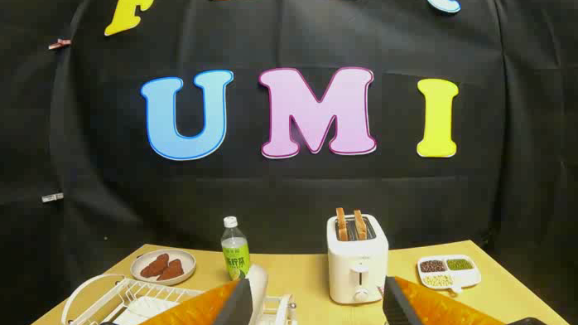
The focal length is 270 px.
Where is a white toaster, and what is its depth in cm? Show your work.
Location: (358, 258)
Edge pixels: (329, 260), (387, 257)
Apparent size = sqrt((387 - 329)**2 + (260 - 257)**2) = 58 px
Real size ~ 11.3 cm
Distance from the camera = focal length * real size / apparent size = 270 * 11.3 / 58 = 52.6 cm
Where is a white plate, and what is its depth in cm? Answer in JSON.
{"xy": [177, 254], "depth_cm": 71.9}
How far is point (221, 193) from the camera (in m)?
0.812
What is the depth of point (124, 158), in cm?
76.8
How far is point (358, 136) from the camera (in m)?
0.816
